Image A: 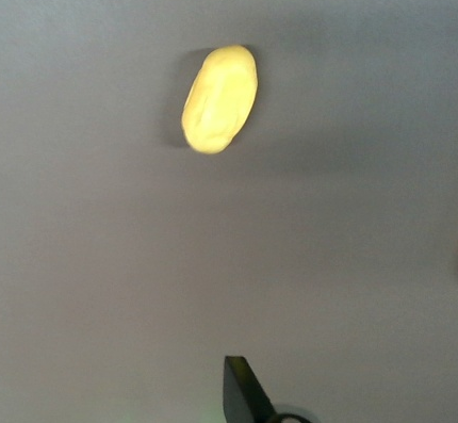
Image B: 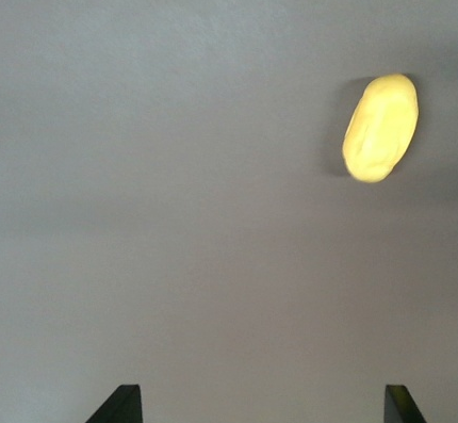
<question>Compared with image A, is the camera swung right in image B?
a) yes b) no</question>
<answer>b</answer>
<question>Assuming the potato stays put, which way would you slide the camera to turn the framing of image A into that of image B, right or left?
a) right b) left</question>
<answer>b</answer>
